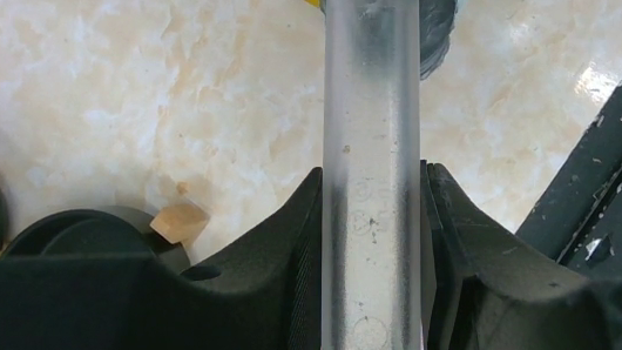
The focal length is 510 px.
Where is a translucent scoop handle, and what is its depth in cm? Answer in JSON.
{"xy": [370, 298], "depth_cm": 12.0}
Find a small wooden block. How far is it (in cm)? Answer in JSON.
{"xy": [180, 221], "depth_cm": 34.2}
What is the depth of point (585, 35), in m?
0.376
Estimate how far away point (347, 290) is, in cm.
12.1
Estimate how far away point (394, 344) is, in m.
0.119
